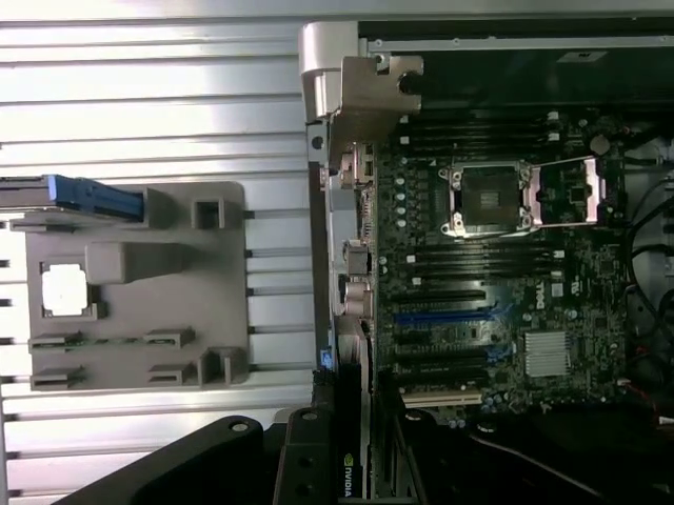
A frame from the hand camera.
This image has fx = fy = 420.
The z-distance from the camera to pixel (517,381) is 0.423m.
Measured from the camera, pixel (82,281) is 0.404m away.
From where the picture was taken, pixel (309,103) is about 0.317m away.
In camera coordinates, pixel (162,40) has a depth of 0.421m.
The z-distance from the camera to pixel (277,52) is 0.423m.
The range from the camera to pixel (238,325) is 0.429m.
The distance between the lens and pixel (411,127) is 0.405m.
